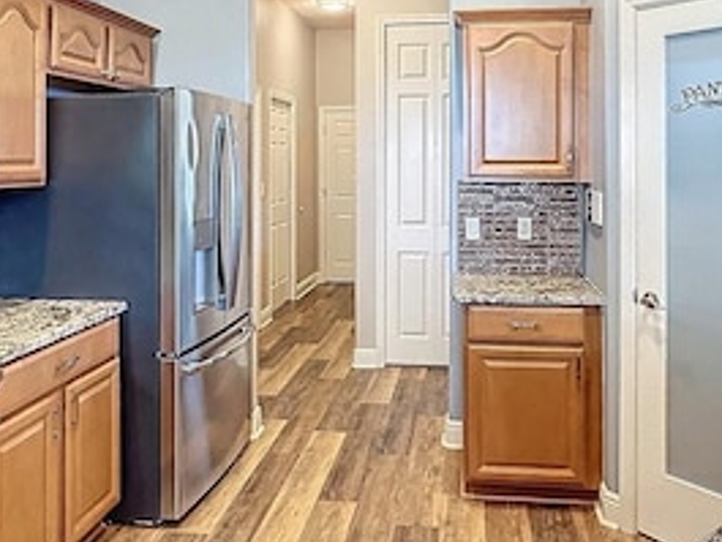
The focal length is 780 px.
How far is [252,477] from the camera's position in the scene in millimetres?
3755

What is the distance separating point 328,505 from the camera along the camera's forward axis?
11.4 feet

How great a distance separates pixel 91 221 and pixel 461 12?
1848mm

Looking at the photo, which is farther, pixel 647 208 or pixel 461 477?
pixel 461 477

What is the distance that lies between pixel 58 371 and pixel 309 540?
1.17 metres

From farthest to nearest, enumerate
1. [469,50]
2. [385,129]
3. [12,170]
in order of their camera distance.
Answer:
[385,129], [469,50], [12,170]

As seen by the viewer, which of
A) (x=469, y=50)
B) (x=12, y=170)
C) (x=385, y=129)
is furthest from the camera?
(x=385, y=129)

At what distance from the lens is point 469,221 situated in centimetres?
383

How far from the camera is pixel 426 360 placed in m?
5.62

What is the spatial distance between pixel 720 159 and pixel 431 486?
1.91 meters

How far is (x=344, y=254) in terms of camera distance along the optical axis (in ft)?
28.8

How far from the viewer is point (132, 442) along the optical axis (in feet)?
10.5

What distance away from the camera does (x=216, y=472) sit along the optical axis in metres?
3.60

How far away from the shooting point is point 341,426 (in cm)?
444

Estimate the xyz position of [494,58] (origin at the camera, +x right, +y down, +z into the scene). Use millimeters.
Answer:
(614, -982, 3434)

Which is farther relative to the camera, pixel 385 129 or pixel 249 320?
pixel 385 129

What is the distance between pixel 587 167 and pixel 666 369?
98cm

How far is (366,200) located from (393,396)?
1383mm

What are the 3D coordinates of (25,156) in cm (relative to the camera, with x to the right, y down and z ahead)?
(-121, -43, 282)

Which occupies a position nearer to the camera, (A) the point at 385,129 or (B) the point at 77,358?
(B) the point at 77,358

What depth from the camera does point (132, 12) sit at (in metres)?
3.96

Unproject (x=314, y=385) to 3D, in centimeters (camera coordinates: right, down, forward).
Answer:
(-29, 71, 522)

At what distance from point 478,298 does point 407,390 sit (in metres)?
1.93
